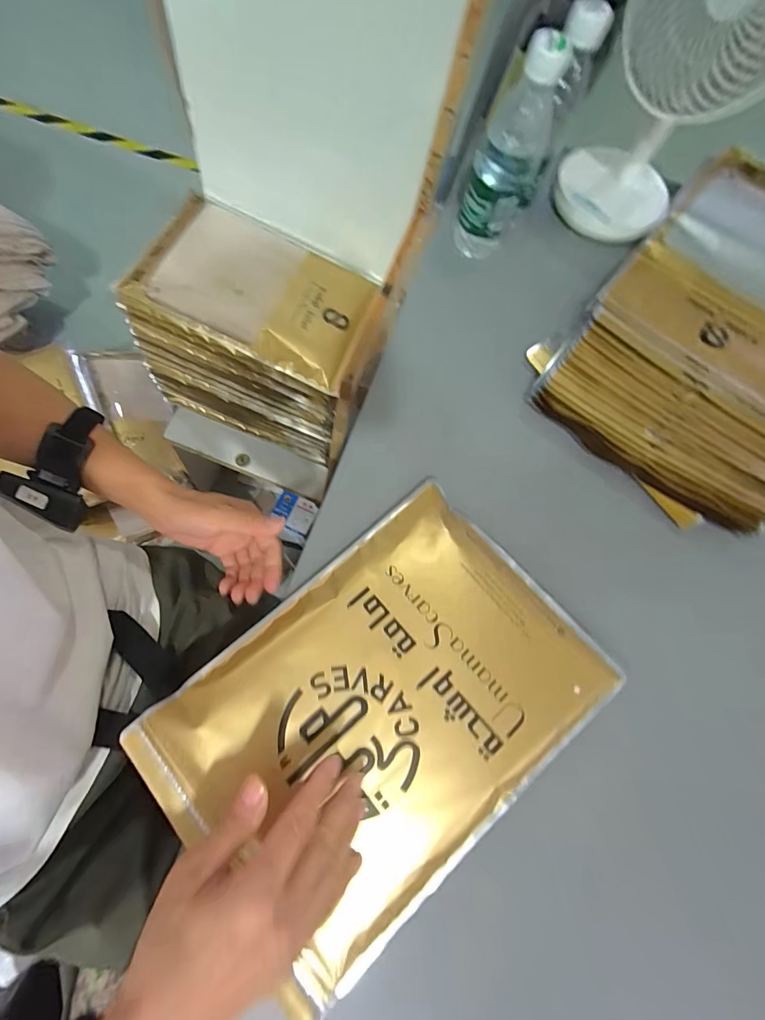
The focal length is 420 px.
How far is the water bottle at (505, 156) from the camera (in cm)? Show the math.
Edges: (562, 32), (465, 256)
Real size ≈ 25.1 cm
Size in the image = √((562 − 465)² + (256 − 32)²) = 244 px
Depth = focal length × real size / size in the image = 420 × 25.1 / 244 = 43.2 cm
